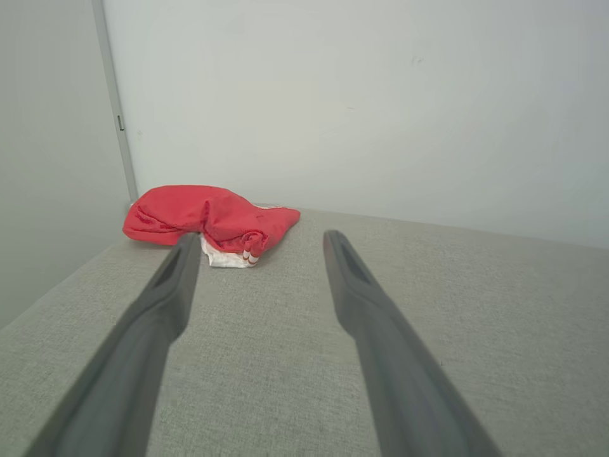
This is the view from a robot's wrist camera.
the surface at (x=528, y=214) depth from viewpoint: 26.6 in
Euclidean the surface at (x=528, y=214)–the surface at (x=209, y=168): 28.2 in
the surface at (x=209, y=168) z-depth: 29.6 in
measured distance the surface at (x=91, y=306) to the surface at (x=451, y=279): 15.6 in
